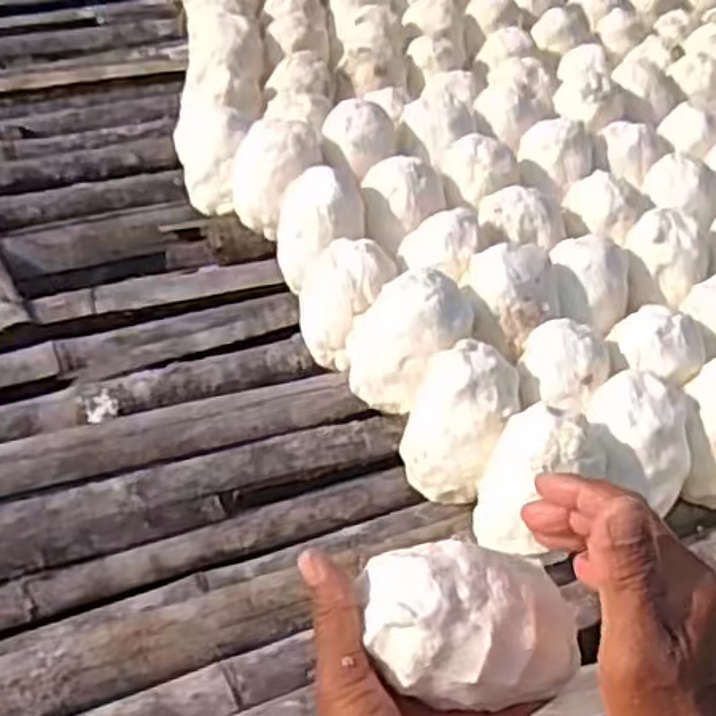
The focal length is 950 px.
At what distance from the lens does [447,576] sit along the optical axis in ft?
1.431

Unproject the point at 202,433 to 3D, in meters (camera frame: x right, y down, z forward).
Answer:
(-0.114, 0.057, 0.726)

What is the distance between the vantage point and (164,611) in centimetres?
63.8

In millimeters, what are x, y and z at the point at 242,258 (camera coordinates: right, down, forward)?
(-101, -88, 874)

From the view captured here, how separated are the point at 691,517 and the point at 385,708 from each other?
36.3 centimetres

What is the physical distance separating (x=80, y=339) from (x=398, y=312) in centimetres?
27.4

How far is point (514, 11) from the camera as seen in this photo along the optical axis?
3.533ft

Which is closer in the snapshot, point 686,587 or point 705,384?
point 686,587

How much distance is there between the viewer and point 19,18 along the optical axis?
121.0 centimetres

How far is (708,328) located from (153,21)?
80.0 cm

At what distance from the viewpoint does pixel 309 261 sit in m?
0.805

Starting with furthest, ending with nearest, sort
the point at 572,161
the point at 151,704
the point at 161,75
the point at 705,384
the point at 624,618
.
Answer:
the point at 161,75, the point at 572,161, the point at 705,384, the point at 151,704, the point at 624,618

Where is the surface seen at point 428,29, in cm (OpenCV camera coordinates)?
(7.7, -34.6, 102.8)

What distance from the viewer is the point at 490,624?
432mm

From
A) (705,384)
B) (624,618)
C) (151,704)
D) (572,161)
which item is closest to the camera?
(624,618)

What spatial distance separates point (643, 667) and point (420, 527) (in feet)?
1.170

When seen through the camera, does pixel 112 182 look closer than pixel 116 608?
No

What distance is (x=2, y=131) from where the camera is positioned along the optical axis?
1039mm

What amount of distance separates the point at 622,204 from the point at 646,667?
0.553 metres

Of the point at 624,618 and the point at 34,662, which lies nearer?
the point at 624,618

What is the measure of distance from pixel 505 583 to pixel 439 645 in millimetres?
46

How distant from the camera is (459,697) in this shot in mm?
436

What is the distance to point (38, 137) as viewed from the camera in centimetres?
103.4
